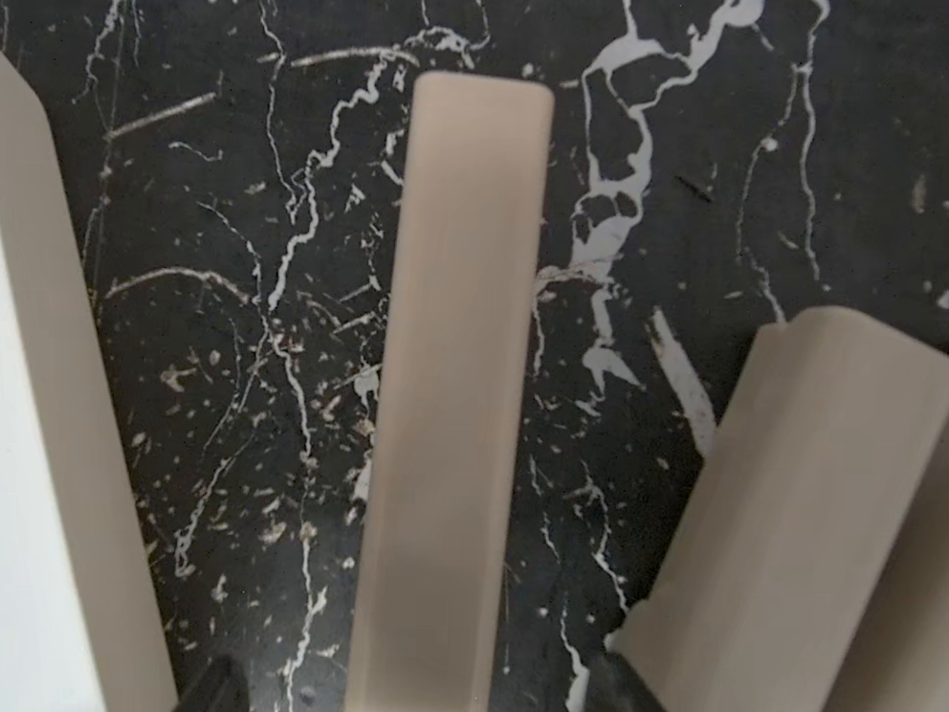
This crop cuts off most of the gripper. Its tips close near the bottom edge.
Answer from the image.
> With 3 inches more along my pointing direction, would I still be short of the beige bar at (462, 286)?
no
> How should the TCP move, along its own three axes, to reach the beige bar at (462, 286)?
0.2 inches to the right, 1.5 inches up, 1.9 inches forward
